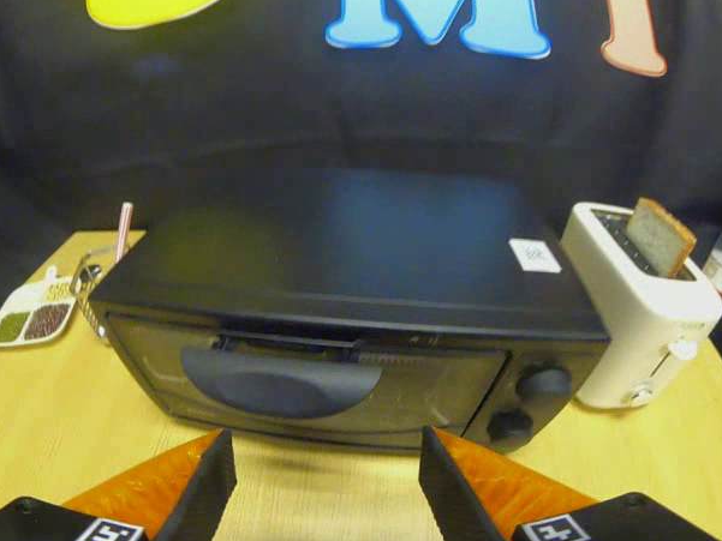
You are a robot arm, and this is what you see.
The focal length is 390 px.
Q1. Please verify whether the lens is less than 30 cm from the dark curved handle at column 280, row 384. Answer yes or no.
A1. yes

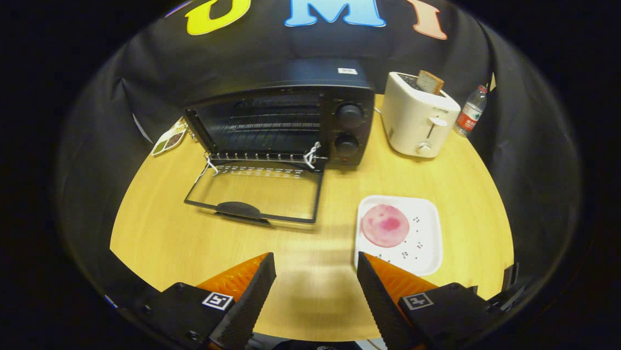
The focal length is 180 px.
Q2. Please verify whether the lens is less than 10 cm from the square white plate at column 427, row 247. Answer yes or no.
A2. no

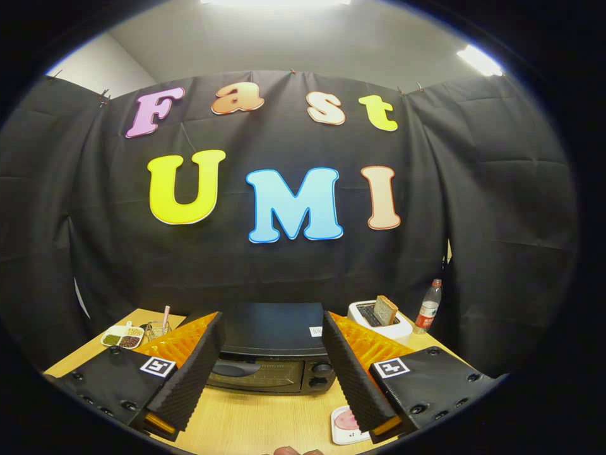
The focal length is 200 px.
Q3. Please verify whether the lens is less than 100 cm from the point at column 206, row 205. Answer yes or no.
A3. yes

